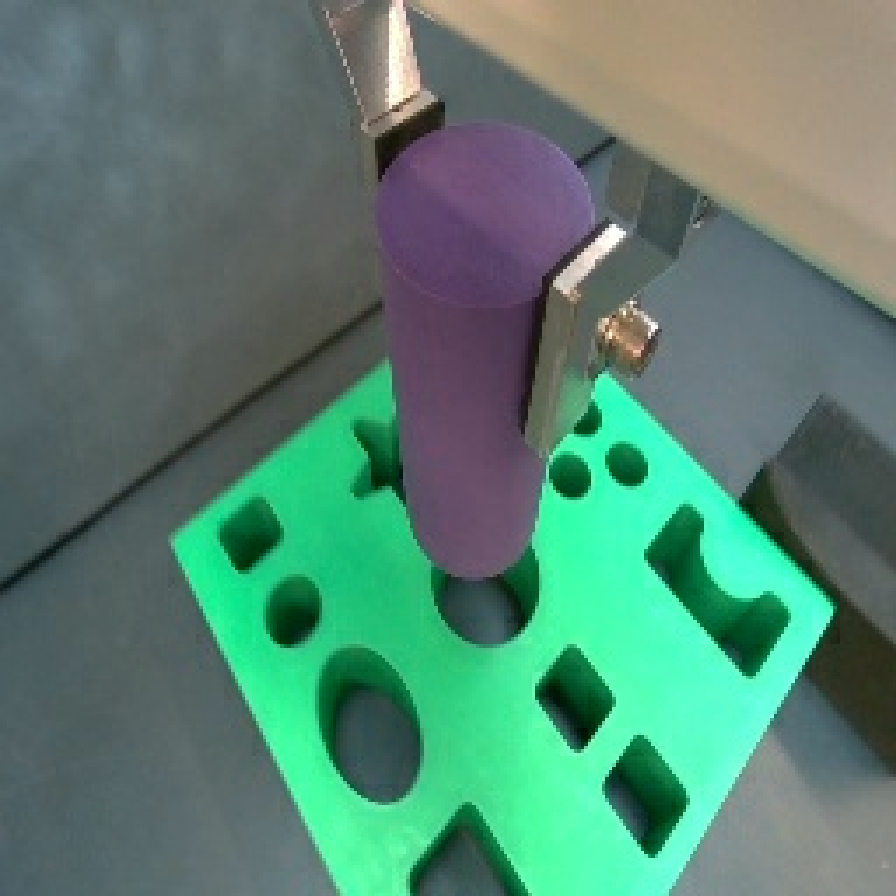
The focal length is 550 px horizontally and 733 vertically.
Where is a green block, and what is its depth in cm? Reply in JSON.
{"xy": [596, 747], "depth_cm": 23.2}
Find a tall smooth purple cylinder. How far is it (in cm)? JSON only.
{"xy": [470, 218], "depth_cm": 11.8}
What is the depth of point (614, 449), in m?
0.302
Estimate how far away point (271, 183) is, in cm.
36.1
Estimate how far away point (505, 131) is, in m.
0.131
